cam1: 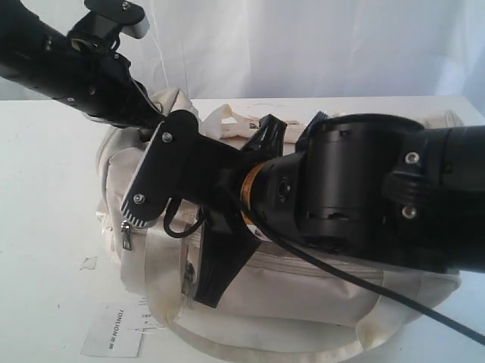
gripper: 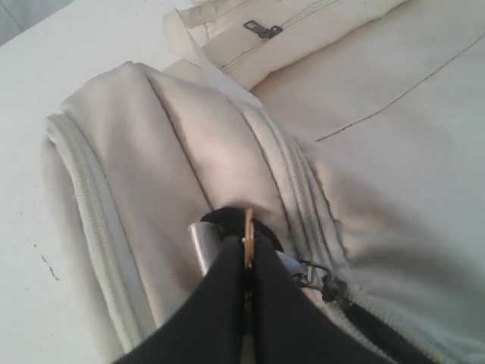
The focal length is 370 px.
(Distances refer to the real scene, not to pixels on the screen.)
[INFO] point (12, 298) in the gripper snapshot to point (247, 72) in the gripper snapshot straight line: 28 cm.
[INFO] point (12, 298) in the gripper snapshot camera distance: 33 cm.
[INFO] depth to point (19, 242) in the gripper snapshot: 35 cm.
